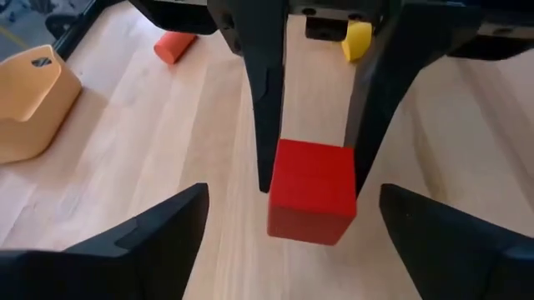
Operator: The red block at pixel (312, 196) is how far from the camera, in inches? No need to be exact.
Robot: approx. 4 in
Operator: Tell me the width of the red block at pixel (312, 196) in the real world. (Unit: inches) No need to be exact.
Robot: approx. 1 in
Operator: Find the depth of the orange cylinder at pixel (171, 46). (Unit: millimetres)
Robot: approx. 331 mm
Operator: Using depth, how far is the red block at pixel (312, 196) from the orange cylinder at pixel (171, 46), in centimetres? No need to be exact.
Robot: approx. 31 cm
